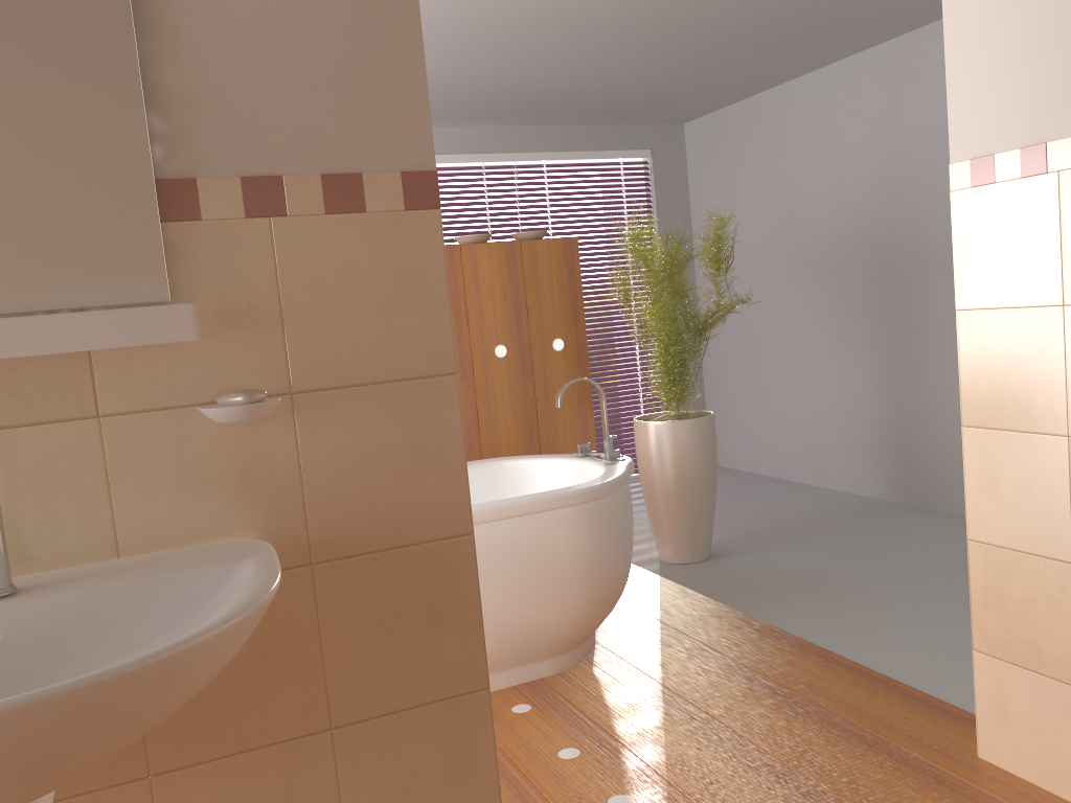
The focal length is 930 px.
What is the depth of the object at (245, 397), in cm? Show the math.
Edge pixels: (216, 401), (267, 394)
Real size: about 7.5 cm
Apparent size = sqrt((267 - 216)^2 + (401 - 394)^2) = 51 px
Depth = focal length * real size / apparent size = 930 * 7.5 / 51 = 136.8 cm
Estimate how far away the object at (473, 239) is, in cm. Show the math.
Edge pixels: (455, 240), (490, 236)
Real size: about 15.7 cm
Apparent size = sqrt((490 - 455)^2 + (240 - 236)^2) = 35 px
Depth = focal length * real size / apparent size = 930 * 15.7 / 35 = 417.2 cm
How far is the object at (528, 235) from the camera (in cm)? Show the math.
Edge pixels: (512, 237), (547, 233)
Real size: about 16.1 cm
Apparent size = sqrt((547 - 512)^2 + (237 - 233)^2) = 35 px
Depth = focal length * real size / apparent size = 930 * 16.1 / 35 = 427.8 cm
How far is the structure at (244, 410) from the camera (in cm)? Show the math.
Edge pixels: (198, 410), (280, 400)
Real size: about 12.0 cm
Apparent size = sqrt((280 - 198)^2 + (410 - 400)^2) = 83 px
Depth = focal length * real size / apparent size = 930 * 12.0 / 83 = 134.5 cm
